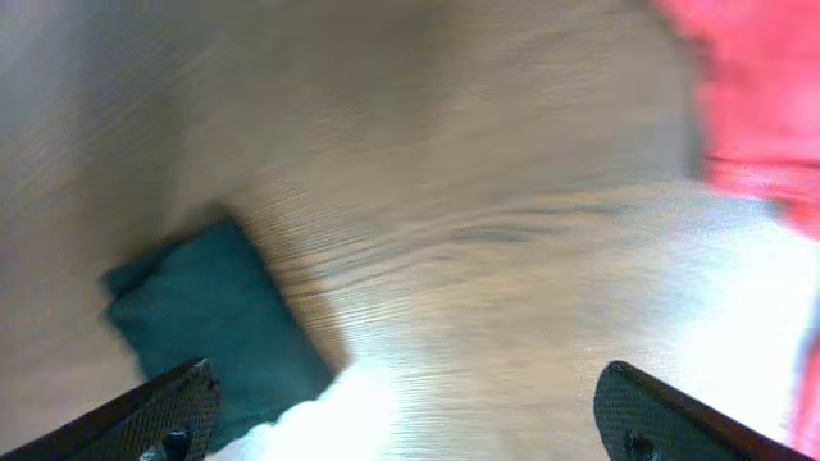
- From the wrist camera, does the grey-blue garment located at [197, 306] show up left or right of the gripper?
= left
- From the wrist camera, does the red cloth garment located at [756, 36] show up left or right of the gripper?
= right
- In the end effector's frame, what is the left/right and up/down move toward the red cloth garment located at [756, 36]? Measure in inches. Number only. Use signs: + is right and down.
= [5.0, -2.9]
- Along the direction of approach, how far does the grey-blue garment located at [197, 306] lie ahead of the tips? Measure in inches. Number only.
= 7.2
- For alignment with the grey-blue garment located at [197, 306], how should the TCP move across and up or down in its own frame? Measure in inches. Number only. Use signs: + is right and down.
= [-6.2, 4.3]
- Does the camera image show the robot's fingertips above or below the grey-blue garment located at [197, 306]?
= below
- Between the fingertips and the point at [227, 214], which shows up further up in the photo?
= the point at [227, 214]
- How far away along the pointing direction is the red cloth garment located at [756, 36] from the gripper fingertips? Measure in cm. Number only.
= 9.4
